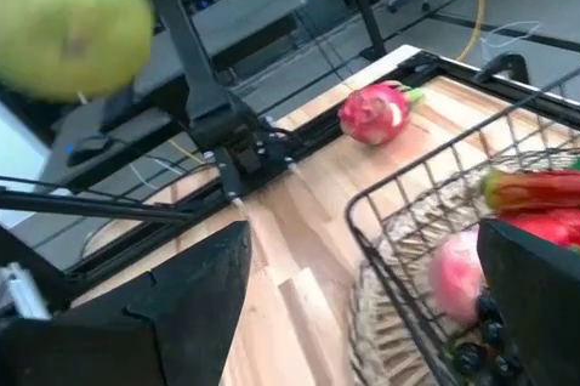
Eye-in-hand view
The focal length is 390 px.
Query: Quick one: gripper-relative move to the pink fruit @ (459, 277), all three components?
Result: Right by 90 mm, down by 138 mm, forward by 167 mm
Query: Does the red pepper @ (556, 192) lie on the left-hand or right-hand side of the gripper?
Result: Right
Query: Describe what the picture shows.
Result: A gripper's dark fingers reach over a wooden tabletop with a pink dragon fruit and a wire basket of produce, while a blurry yellow-green round object appears at the top left.
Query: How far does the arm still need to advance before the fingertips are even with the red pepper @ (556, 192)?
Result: 197 mm
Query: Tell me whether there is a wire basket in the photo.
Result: Yes, there is a dark wire basket on the right.
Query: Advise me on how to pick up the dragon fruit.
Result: Grip its round body gently.
